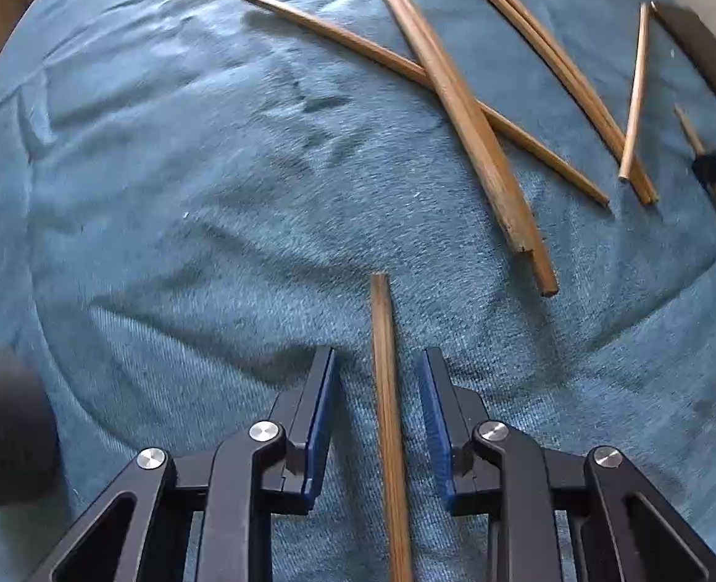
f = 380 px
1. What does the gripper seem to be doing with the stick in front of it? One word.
Grasping
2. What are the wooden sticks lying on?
The wooden sticks are lying on a blue cloth.
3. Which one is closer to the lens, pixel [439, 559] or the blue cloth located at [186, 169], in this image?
pixel [439, 559]
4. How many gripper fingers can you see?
There are two gripper fingers in view.
